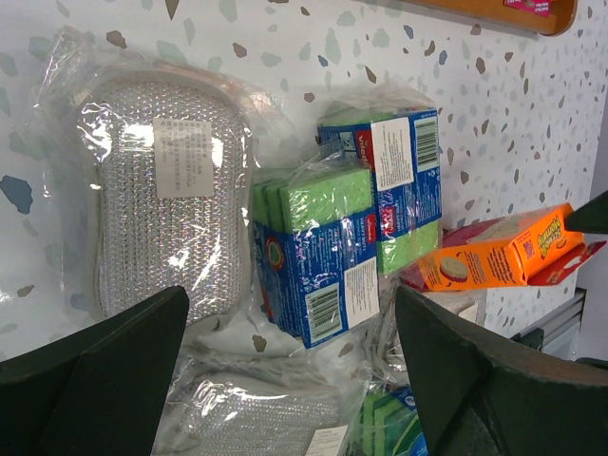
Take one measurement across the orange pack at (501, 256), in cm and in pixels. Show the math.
Actual span ~ 16.6 cm
Opposite edges: (402, 278), (584, 238)
Span in pixels = sqrt((584 - 402)**2 + (278 - 238)**2) = 186 px
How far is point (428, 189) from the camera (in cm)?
30.2
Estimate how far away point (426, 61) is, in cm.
36.8
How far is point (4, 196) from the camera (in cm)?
19.8
